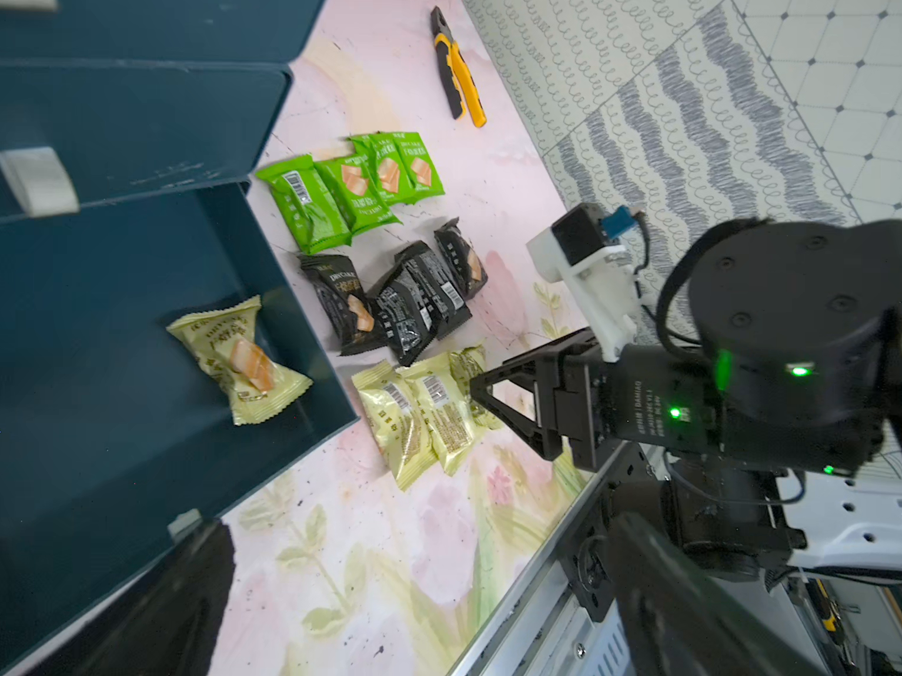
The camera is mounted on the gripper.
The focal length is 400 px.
- Looking at this frame, how far are the fingertips from the black packets @ 409,301? Reply in plain English.
- It measures 23.4cm.
- Looking down the gripper's axis, how far ahead of the tips is the drawer @ 47,400? Reply in plain English.
- It's 9.9cm.
- Tell me the gap between the fingertips and the green packets @ 353,179. Reply in plain English.
- The gap is 31.2cm.
- In order to align with the drawer @ 47,400, should the arm translate left or right? Reply in plain English.
- Left.
